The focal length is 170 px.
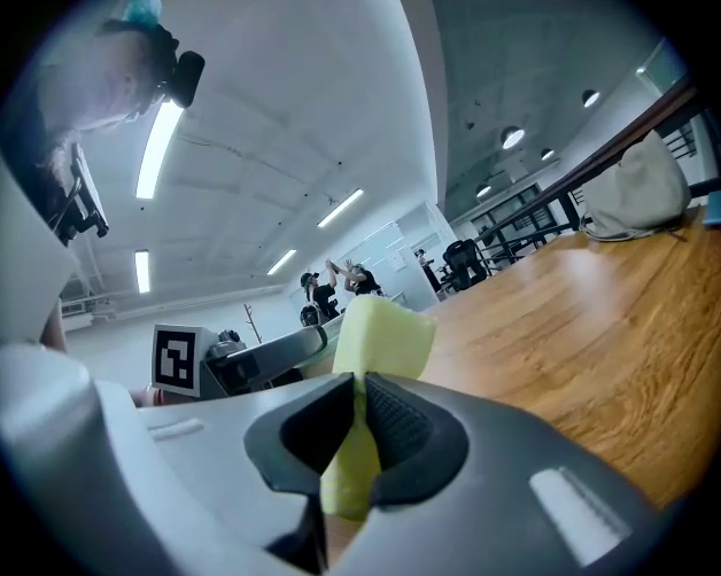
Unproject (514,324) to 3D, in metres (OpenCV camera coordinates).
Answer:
(0.326, 0.077, 0.292)

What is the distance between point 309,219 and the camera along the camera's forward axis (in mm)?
4490

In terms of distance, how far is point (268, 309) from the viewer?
507.5cm

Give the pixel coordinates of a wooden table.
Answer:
(567, 326)

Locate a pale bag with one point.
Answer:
(637, 188)

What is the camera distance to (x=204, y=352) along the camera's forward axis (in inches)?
4.89

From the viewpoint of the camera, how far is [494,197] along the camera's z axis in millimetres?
4828

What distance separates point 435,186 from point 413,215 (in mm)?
1174

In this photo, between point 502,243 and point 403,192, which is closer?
point 502,243

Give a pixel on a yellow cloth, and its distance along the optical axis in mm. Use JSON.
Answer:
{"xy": [380, 339], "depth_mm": 110}

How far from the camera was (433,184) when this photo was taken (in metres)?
2.904

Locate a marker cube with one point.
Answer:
(178,356)

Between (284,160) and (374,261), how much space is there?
116.70 inches

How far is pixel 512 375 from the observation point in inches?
7.29

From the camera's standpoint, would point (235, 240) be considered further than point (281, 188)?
Yes

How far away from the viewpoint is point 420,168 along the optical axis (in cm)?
304.1

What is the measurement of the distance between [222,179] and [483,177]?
270.98 inches

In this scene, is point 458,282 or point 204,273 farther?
point 204,273

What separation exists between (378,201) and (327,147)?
5.914 ft

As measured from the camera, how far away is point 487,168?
4.180m

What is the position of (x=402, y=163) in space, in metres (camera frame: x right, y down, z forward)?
(1.005, -2.990, 3.578)
